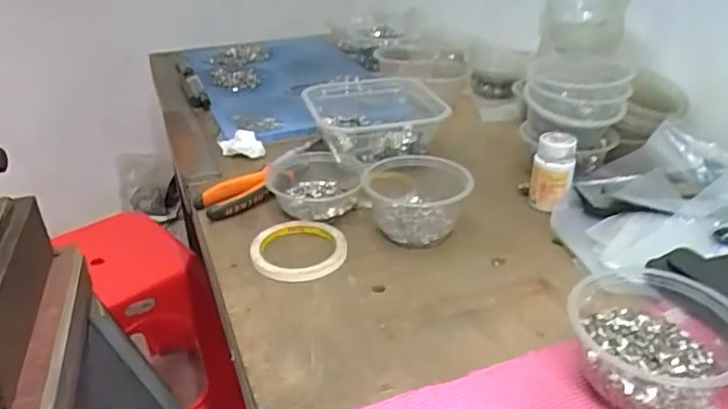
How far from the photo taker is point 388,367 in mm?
453

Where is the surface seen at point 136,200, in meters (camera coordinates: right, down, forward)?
(-0.678, -0.013, 1.700)

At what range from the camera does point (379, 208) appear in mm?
656

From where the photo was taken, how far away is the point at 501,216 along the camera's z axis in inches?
26.50

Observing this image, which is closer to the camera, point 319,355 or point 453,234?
point 319,355

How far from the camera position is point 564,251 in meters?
0.594

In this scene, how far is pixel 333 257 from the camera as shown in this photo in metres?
0.569

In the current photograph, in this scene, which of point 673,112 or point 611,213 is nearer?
point 611,213

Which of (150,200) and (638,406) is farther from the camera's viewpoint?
(150,200)

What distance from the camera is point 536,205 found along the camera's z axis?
0.661m

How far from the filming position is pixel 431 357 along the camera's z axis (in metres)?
0.457

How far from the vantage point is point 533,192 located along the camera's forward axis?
25.93 inches

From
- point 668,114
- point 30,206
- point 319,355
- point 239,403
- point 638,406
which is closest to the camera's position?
point 638,406

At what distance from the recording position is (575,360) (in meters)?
0.439

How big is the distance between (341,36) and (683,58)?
69.8cm

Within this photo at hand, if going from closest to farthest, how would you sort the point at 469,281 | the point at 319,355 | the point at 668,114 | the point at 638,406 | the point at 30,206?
the point at 638,406 → the point at 319,355 → the point at 469,281 → the point at 30,206 → the point at 668,114

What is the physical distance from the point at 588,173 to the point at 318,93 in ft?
1.294

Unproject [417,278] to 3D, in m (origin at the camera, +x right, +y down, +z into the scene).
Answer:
(0.052, 0.072, 0.553)

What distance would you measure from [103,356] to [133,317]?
0.927 feet

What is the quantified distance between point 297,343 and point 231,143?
386 mm

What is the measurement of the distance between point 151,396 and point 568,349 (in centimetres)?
57.8

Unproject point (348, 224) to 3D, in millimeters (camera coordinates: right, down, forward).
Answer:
(-17, 23, 640)

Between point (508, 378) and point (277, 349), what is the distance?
0.609 feet
